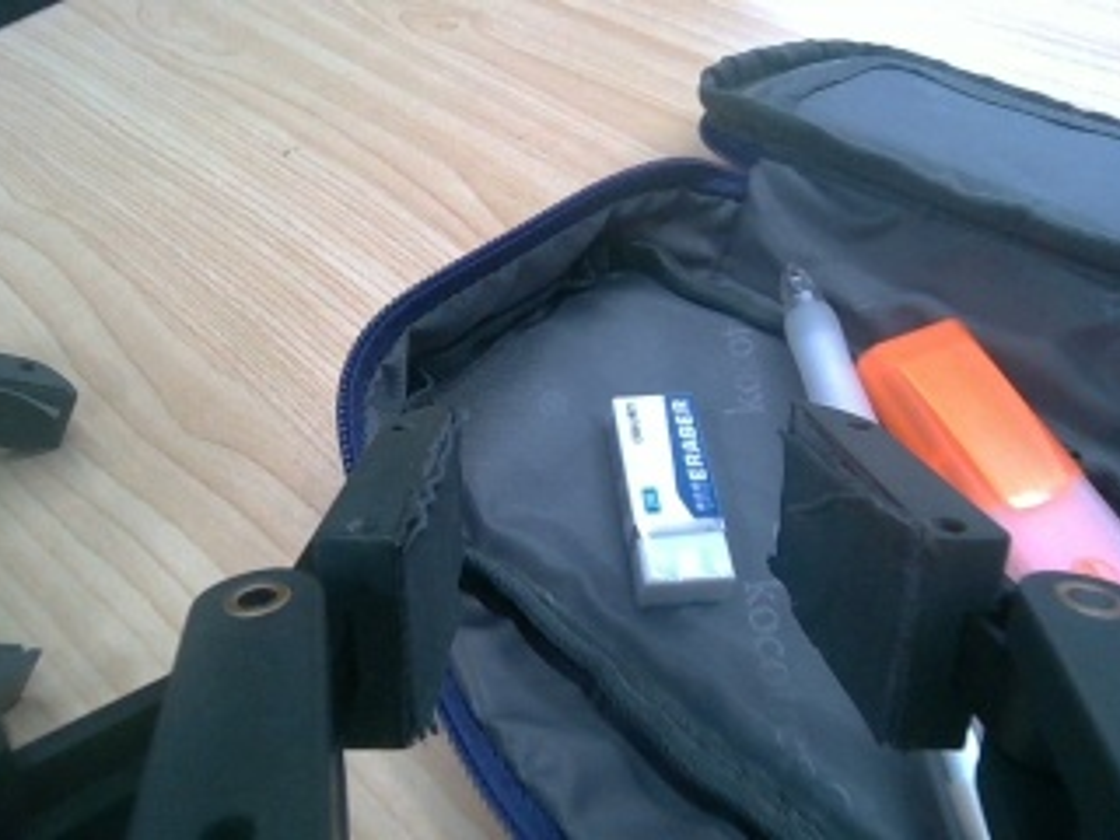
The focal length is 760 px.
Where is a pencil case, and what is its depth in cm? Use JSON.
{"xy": [978, 204], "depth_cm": 15.9}
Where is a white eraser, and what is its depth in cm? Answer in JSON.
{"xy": [677, 519], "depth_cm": 14.6}
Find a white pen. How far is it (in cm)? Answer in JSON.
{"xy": [813, 330], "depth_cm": 16.4}
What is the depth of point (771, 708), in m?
0.13
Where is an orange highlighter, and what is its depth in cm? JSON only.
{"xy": [953, 411], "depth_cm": 14.5}
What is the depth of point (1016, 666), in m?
0.07
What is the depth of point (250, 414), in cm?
19.1
